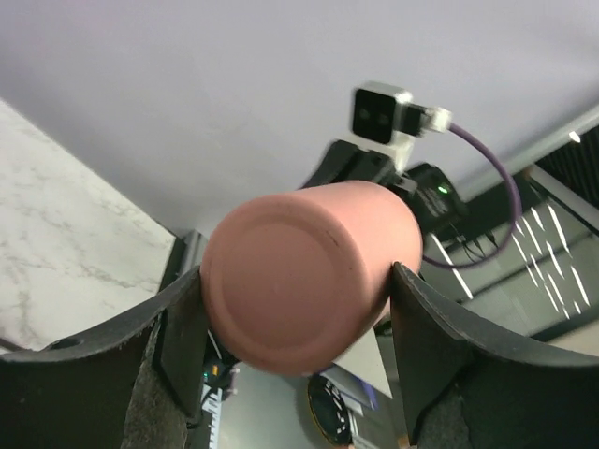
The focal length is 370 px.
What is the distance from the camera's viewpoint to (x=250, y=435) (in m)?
0.609

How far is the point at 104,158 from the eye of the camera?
695 millimetres

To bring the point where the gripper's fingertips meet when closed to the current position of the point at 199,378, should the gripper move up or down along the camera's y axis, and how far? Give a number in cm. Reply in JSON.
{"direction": "down", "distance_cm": 3.1}

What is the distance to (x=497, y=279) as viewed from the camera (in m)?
4.470

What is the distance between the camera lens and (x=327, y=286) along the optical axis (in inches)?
4.50

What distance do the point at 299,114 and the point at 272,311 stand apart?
619 millimetres

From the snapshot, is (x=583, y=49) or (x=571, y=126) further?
(x=571, y=126)

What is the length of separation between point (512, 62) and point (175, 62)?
0.610m

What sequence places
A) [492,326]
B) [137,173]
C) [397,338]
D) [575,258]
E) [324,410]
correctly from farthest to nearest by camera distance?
[575,258], [324,410], [137,173], [397,338], [492,326]

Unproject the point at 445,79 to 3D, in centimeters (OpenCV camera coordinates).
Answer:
(26.4, -27.5, 68.3)

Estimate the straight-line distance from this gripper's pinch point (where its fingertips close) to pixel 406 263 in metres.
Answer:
0.045

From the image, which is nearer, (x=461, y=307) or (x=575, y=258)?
(x=461, y=307)

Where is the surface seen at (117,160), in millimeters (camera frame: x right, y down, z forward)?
(-360, -126, 701)

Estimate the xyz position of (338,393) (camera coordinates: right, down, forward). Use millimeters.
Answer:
(82, 411, 896)

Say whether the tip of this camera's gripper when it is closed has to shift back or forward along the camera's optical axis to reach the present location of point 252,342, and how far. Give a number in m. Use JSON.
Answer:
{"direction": "back", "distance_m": 0.029}

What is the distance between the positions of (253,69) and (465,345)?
2.127 ft

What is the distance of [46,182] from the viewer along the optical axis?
0.545 meters

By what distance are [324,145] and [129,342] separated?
687 mm

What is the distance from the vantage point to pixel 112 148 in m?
0.685

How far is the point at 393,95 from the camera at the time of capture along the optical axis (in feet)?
0.926

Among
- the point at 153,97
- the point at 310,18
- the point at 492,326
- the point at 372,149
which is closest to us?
the point at 492,326

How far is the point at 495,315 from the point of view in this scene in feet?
14.150

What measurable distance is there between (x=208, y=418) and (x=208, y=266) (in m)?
0.525

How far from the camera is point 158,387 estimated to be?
0.273 feet

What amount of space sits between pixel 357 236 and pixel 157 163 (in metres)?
0.680

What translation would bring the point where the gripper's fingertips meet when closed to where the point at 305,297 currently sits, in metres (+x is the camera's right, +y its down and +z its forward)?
(0.002, 0.004, -0.033)

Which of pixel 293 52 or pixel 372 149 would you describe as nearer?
pixel 372 149
